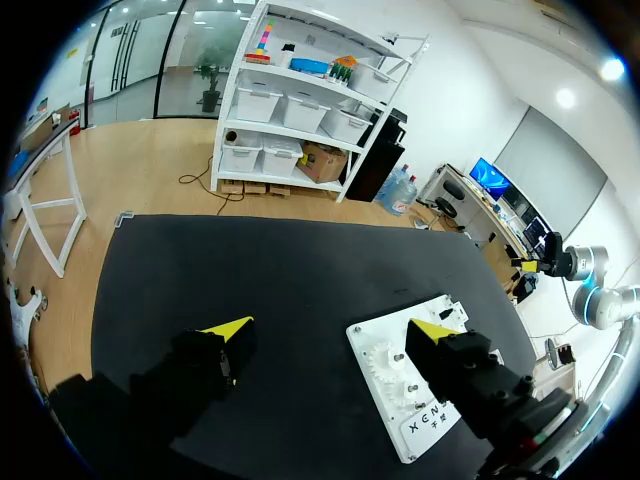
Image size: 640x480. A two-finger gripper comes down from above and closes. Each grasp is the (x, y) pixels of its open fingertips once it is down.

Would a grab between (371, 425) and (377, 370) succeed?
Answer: No

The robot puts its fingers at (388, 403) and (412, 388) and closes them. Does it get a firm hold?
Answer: Yes

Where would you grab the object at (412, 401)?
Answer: [[401, 367], [411, 421]]

